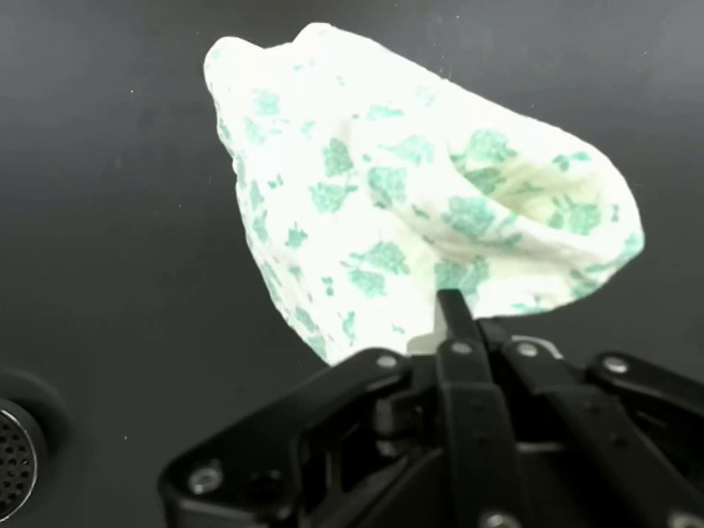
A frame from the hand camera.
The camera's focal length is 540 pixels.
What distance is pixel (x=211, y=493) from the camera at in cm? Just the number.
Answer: 8.2
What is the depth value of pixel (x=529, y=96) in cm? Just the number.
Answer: 41.3
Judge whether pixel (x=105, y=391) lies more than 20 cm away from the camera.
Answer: yes
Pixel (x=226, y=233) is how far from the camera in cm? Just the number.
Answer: 40.7
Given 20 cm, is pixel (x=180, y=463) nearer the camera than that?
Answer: yes
